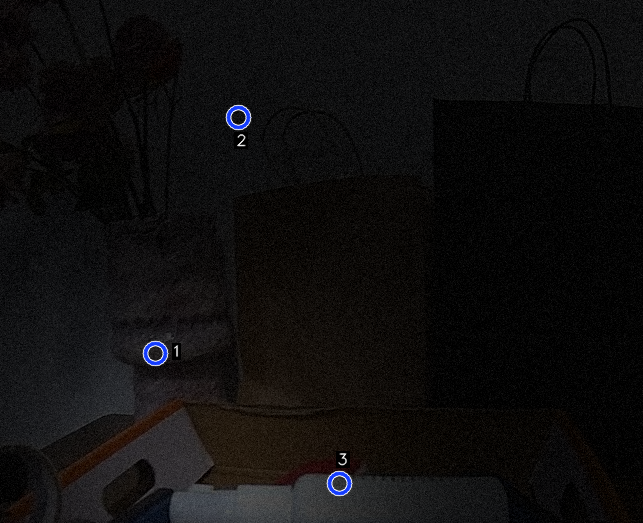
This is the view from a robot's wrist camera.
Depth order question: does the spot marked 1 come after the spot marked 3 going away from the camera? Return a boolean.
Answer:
true
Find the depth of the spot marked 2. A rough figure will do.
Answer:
23 in
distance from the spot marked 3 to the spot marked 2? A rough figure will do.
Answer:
21 in
